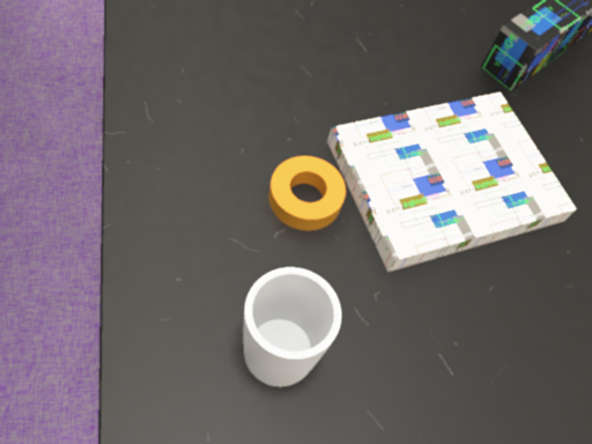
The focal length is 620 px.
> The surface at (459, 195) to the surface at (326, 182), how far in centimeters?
11.7 centimetres.
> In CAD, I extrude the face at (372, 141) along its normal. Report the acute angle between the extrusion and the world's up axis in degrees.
0 degrees.
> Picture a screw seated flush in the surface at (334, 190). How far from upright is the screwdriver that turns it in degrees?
0 degrees.
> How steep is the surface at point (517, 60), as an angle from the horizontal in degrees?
90 degrees.
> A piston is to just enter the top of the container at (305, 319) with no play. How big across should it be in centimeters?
5.4 centimetres.
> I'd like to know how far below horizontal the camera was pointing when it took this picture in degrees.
59 degrees.
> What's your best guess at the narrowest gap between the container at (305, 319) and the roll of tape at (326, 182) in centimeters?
8.0 centimetres.
